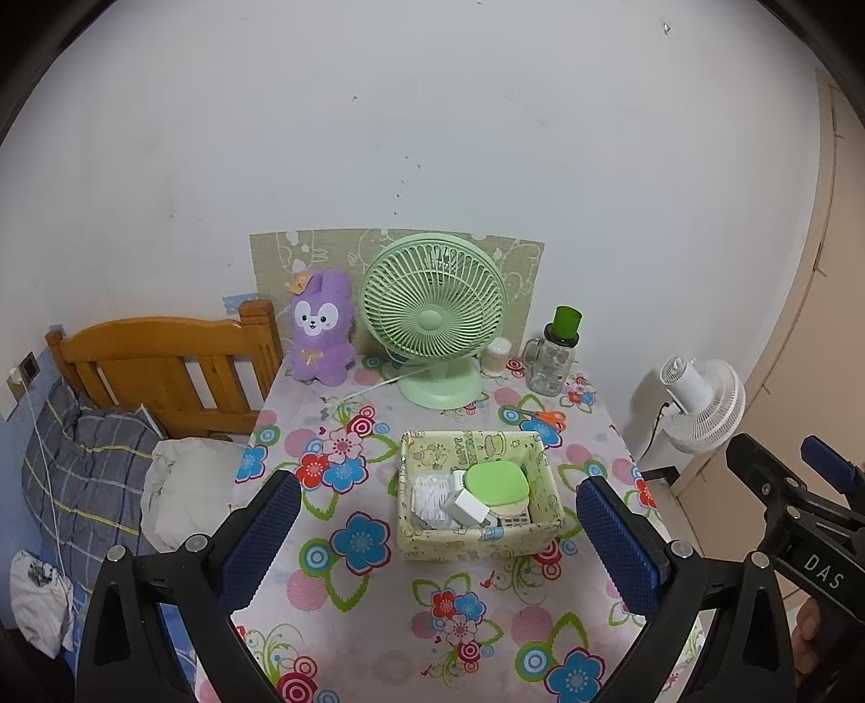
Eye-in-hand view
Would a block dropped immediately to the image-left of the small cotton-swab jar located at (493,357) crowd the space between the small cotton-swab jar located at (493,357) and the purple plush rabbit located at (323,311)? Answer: yes
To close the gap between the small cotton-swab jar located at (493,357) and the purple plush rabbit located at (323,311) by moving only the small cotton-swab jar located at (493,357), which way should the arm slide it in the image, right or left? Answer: left
